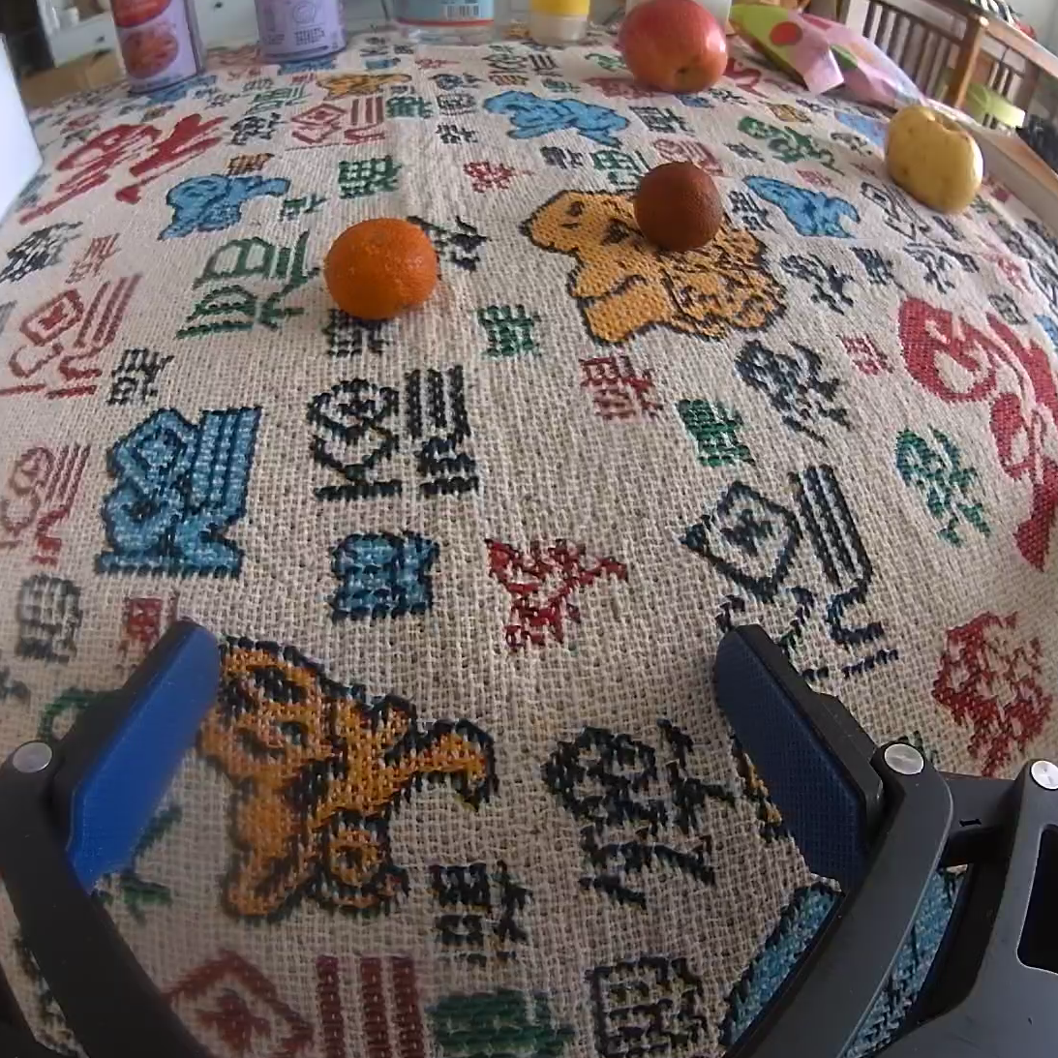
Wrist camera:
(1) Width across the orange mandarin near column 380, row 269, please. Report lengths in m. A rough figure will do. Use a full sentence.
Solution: The estimated width of the orange mandarin near column 380, row 269 is 0.03m.
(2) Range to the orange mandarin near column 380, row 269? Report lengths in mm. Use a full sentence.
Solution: Looking through the camera, the orange mandarin near column 380, row 269 is about 154mm away.
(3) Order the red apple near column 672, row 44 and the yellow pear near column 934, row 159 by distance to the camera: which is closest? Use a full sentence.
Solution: Comparing how far the red apple near column 672, row 44 and the yellow pear near column 934, row 159 are from the camera, the nearer is the yellow pear.
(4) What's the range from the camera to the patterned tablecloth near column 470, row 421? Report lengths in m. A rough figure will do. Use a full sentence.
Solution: Along the camera's viewing axis, the patterned tablecloth near column 470, row 421 is 0.15m out.
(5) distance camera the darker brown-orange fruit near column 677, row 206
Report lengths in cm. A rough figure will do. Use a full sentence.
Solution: Along the camera's viewing axis, the darker brown-orange fruit near column 677, row 206 is 18cm out.
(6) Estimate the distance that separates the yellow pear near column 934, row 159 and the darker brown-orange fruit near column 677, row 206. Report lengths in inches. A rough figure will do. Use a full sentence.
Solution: Going straight from the yellow pear near column 934, row 159 to the darker brown-orange fruit near column 677, row 206 covers 8in.
